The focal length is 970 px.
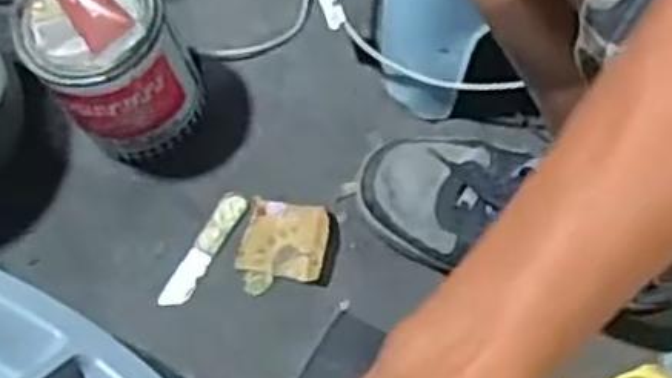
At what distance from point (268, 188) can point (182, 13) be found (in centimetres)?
18.2

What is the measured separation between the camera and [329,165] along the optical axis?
2.506 feet

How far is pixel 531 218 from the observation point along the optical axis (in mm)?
321

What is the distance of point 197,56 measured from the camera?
2.660 ft

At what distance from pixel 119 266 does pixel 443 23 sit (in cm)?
30.7

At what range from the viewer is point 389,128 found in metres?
0.767

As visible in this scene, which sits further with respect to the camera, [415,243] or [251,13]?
[251,13]

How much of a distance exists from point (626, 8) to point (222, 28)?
48.5 centimetres

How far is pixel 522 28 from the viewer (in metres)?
0.488

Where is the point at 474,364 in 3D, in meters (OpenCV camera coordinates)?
(0.045, 0.057, 0.307)

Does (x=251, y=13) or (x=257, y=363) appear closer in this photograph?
(x=257, y=363)

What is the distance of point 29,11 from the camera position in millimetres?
702

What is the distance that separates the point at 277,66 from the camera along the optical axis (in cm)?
82.1

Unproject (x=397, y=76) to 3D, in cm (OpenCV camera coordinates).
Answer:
(4.9, -8.7, 76.0)

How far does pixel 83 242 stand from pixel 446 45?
0.317m

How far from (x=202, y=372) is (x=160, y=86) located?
0.208 m

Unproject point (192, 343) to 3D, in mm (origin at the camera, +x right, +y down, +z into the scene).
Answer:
(-105, 114, 716)

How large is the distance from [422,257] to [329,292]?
0.077 m

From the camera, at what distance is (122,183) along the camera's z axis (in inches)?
30.84

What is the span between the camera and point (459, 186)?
0.693 metres
